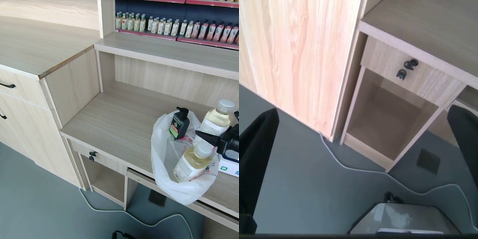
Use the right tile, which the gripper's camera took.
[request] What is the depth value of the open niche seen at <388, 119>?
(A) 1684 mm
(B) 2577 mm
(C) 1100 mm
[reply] (C) 1100 mm
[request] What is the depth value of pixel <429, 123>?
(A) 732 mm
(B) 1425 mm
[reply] (A) 732 mm
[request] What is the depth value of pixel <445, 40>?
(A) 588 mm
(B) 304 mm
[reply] (A) 588 mm
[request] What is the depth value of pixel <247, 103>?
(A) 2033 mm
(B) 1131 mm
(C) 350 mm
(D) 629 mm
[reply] (B) 1131 mm
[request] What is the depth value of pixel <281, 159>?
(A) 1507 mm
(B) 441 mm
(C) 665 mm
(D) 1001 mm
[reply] (D) 1001 mm
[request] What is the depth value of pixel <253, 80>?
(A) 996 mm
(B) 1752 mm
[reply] (A) 996 mm
